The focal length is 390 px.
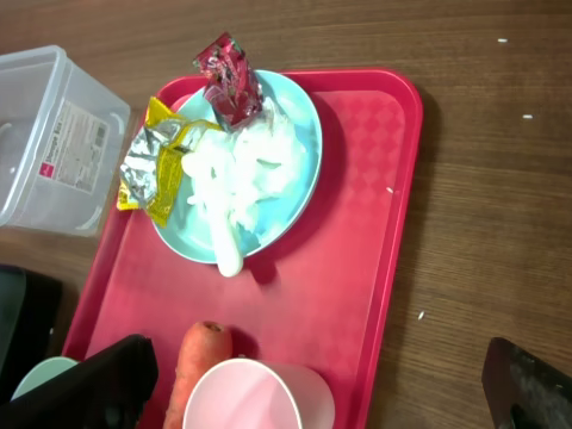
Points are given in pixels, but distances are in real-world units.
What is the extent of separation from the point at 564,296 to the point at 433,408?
110mm

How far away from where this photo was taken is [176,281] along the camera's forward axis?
367mm

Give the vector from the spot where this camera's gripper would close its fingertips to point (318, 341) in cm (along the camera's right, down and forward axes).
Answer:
(1.8, 6.1, 19.5)

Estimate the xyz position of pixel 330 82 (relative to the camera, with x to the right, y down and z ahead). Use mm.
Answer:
(40, -117, 341)

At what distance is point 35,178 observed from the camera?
365mm

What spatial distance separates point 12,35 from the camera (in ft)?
2.19

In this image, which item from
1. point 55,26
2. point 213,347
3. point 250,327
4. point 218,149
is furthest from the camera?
point 55,26

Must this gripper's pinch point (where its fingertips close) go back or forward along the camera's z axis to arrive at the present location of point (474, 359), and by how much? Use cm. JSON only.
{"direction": "forward", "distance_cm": 14.7}

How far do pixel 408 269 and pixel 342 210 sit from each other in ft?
0.23

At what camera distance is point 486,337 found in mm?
242

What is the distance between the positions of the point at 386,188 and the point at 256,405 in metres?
0.18

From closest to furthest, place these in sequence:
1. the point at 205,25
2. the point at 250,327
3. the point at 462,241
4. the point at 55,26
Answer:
the point at 462,241
the point at 250,327
the point at 205,25
the point at 55,26

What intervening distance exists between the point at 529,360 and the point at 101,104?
45.3 centimetres

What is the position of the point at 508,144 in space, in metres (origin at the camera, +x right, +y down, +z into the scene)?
(0.162, -0.051, 0.268)

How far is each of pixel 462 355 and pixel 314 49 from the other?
297 mm

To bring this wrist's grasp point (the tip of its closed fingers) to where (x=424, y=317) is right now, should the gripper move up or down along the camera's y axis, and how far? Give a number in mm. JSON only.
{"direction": "down", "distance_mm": 37}

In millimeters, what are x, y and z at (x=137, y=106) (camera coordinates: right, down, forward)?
(-174, -127, 469)

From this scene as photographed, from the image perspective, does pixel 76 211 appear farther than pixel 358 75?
Yes

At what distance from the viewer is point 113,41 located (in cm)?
53.2

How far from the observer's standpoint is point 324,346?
0.29 meters

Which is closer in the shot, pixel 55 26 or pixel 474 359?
pixel 474 359

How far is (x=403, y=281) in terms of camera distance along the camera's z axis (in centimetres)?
27.6

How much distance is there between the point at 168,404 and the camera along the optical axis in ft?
1.10

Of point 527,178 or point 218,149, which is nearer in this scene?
point 527,178

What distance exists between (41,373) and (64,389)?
1.146 feet

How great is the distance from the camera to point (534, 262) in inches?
9.48

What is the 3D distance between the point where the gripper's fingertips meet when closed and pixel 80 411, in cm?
4.9
